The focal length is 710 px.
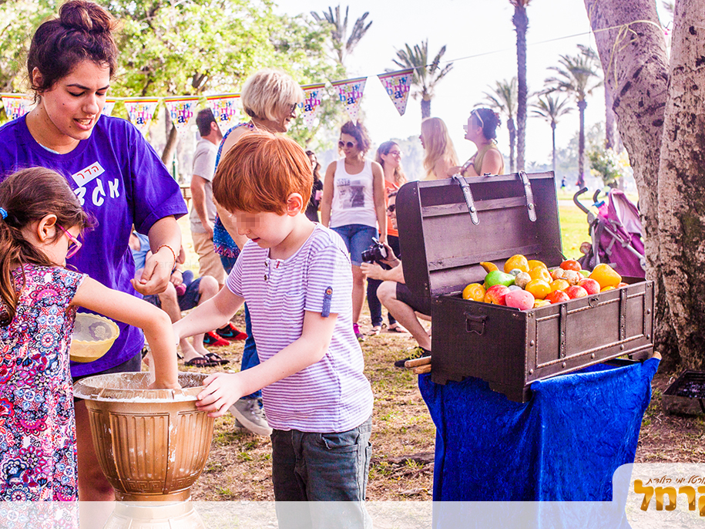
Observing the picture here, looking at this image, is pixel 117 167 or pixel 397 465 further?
pixel 397 465

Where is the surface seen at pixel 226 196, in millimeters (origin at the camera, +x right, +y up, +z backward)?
(-340, 184, -1898)

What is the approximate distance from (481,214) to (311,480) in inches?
60.6

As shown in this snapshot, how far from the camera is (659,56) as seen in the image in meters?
4.86

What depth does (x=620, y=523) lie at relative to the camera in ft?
9.07

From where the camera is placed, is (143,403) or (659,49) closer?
(143,403)

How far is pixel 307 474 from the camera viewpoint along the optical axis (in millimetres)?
2006

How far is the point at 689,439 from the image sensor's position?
12.4 ft

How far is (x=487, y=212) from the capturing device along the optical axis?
123 inches

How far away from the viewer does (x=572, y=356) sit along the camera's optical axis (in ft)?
8.43

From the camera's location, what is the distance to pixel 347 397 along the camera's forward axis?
2.00m

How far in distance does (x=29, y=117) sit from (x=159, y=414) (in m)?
0.99

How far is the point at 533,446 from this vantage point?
95.0 inches

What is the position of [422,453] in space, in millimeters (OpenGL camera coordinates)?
(365, -991, -3743)

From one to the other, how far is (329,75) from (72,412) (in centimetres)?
2423

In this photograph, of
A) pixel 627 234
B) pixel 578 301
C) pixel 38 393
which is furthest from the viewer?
pixel 627 234

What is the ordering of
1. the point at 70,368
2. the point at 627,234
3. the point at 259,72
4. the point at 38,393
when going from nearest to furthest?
the point at 38,393, the point at 70,368, the point at 259,72, the point at 627,234

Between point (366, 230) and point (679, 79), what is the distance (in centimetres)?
283

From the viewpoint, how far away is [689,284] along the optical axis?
4379 millimetres

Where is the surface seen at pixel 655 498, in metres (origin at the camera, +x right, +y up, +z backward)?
(1.28, -0.99, -3.08)

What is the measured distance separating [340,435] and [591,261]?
4.39 meters

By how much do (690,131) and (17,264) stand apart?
12.5ft

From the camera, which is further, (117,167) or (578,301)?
(578,301)
